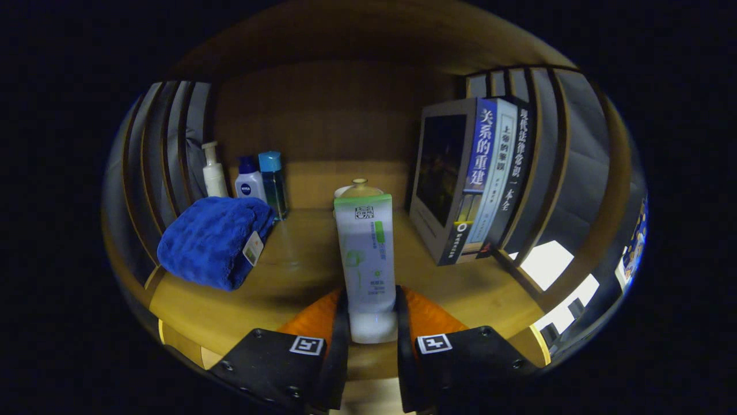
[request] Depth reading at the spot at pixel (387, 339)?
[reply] about 9.9cm
